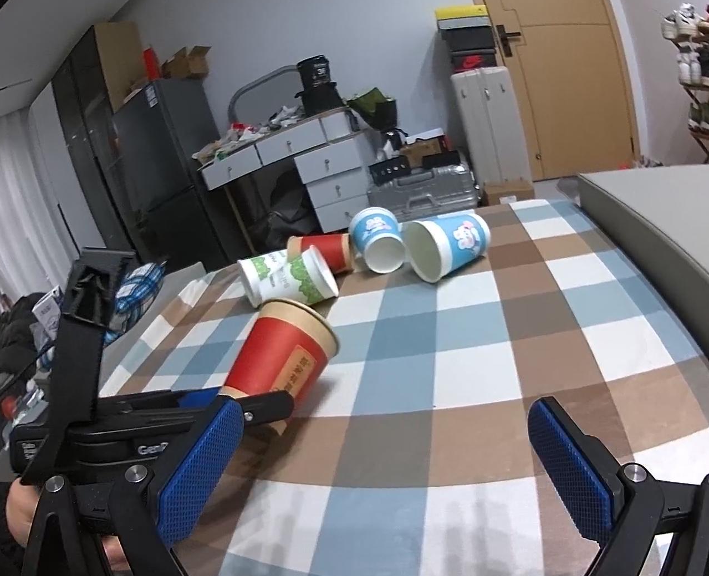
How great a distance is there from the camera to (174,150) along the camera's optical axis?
1747 millimetres

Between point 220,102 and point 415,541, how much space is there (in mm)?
2562

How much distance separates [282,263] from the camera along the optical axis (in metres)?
0.47

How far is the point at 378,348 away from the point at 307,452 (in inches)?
4.65

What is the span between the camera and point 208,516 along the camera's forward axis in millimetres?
194

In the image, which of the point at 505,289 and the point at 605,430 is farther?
the point at 505,289

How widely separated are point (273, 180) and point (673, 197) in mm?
2245

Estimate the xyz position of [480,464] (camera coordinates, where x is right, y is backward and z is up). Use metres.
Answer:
(0.073, -0.174, -0.105)

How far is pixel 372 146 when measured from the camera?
188.0 centimetres

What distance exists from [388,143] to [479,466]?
61.01 inches

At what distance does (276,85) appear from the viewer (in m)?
1.85

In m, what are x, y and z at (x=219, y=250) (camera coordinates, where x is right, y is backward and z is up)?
(-0.853, -2.037, 0.240)

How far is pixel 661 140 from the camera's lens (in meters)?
1.29

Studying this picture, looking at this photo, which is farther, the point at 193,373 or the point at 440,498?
the point at 193,373

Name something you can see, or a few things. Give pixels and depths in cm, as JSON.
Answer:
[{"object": "checked tablecloth", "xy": [461, 358], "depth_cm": 26.0}]

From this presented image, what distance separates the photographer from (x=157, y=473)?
0.07 m

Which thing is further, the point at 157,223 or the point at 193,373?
the point at 157,223

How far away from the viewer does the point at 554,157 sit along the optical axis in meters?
1.73
